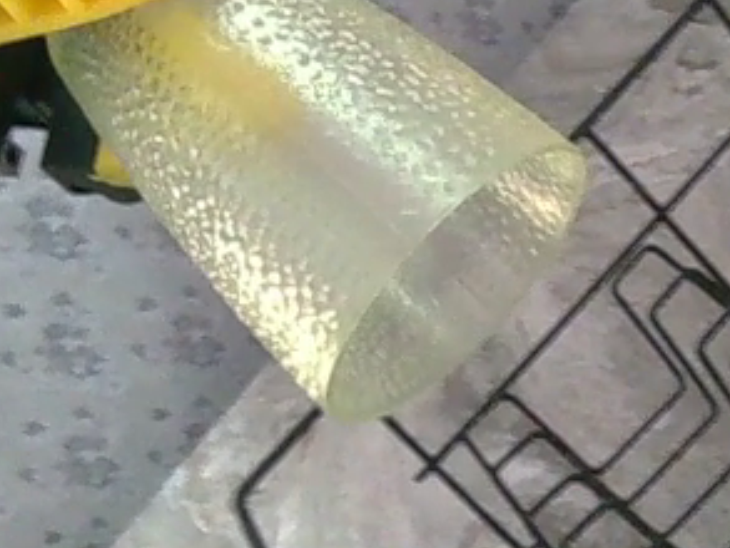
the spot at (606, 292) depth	50.6 cm
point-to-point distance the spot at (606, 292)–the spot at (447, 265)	29.7 cm
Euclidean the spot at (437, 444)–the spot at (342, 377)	32.6 cm
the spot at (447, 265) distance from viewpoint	23.0 cm
